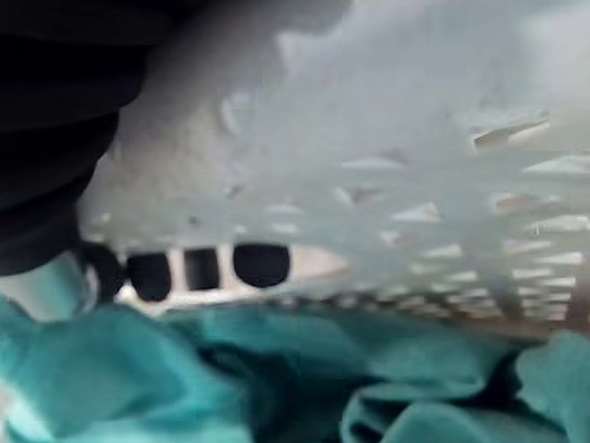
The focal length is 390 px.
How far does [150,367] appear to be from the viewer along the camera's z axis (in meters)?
0.112

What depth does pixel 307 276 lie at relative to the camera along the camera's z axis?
115 mm

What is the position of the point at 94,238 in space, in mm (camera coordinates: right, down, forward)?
(-52, 4, 95)

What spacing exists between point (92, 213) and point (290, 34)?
60mm

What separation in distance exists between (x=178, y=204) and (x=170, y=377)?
0.197ft

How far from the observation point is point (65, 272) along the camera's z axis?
0.271ft

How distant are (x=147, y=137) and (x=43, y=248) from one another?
0.030 metres

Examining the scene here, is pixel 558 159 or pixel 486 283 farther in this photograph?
pixel 486 283

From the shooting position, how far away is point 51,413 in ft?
0.340

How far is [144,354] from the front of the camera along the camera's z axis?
0.368 feet

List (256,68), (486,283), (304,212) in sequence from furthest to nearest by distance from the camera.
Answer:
(486,283) → (304,212) → (256,68)

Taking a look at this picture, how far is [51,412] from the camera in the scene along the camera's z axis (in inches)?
4.08

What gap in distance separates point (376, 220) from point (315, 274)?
30mm

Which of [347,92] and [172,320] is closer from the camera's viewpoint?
[347,92]

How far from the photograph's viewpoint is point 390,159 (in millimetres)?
74

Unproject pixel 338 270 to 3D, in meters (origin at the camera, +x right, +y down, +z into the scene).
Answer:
(0.012, 0.014, 0.113)

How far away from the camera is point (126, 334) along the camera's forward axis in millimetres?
110

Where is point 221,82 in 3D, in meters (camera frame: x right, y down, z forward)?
(-0.012, -0.022, 0.063)

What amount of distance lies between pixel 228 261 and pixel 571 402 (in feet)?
0.291

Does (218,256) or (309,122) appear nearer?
(309,122)

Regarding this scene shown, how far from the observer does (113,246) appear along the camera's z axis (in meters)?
0.100

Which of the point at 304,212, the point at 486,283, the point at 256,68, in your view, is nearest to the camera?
the point at 256,68
